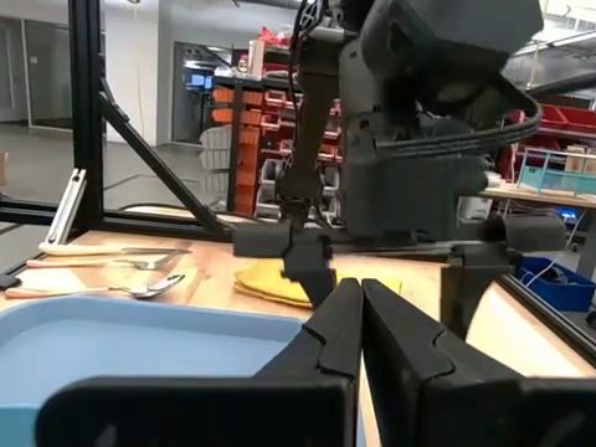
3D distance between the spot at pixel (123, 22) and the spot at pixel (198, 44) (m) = 0.80
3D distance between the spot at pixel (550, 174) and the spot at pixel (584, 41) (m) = 3.01
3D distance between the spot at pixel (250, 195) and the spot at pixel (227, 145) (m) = 0.33
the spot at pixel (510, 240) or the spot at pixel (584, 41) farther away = spot at pixel (584, 41)
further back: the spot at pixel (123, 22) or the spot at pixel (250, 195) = spot at pixel (123, 22)
